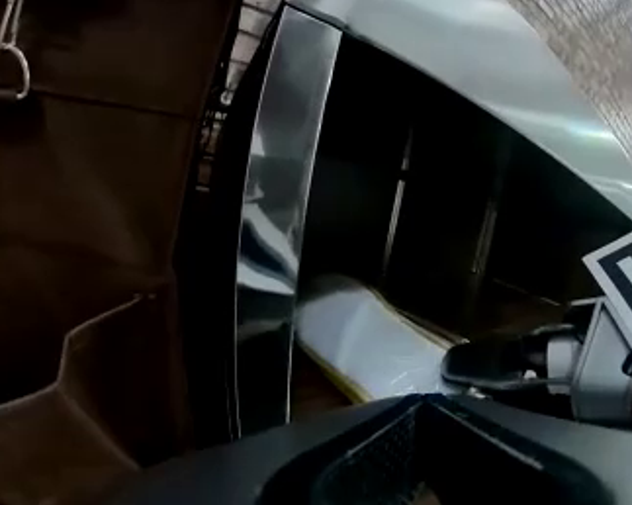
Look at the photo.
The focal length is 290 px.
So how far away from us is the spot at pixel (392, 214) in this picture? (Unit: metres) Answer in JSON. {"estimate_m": 0.636}
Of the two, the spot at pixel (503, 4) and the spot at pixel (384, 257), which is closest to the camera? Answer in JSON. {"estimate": "spot at pixel (503, 4)"}
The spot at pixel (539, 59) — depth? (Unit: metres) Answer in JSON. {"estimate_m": 0.140}
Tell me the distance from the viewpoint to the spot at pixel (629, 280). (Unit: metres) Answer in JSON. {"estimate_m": 0.090}
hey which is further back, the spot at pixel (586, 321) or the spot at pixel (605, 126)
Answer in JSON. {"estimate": "spot at pixel (605, 126)"}
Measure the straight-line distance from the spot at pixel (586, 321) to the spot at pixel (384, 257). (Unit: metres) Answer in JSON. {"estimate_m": 0.548}
